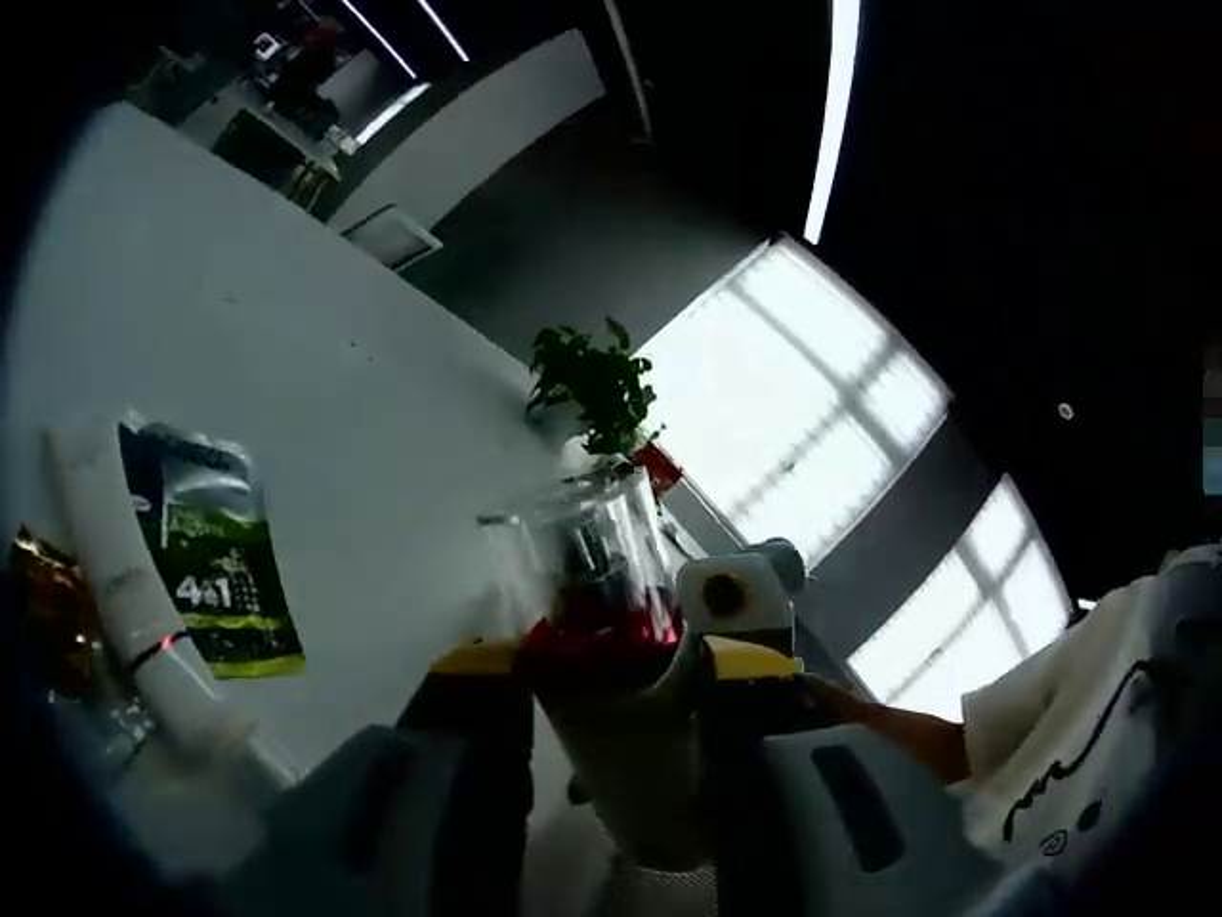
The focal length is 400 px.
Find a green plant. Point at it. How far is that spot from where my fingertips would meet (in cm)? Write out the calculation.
Where the fingertips would meet: at (610, 612), depth ~ 12.4 cm
Green plant: at (583, 373), depth ~ 96.1 cm
Forward = object depth - fingertip depth = 96.1 - 12.4 = 83.7 cm
Right of the fingertips ~ -8.3 cm
Down from the fingertips ~ -25.3 cm
Straight-line distance = sqrt(forward**2 + right**2 + down**2) = sqrt(83.7**2 + (-8.3)**2 + (-25.3)**2) = 87.8 cm
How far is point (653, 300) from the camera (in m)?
2.57
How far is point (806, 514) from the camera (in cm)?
227.0
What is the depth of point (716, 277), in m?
2.51
